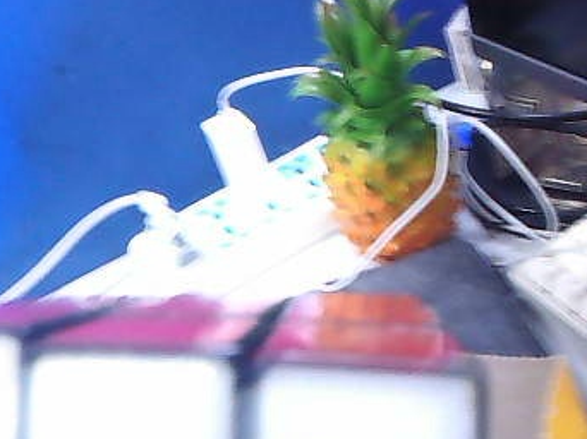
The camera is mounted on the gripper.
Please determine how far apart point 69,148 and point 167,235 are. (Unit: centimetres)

12.0 cm

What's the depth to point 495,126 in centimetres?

56.6 cm

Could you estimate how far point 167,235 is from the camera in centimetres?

70.6 cm

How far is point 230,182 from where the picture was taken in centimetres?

72.2 cm

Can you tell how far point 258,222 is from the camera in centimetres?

69.3 cm

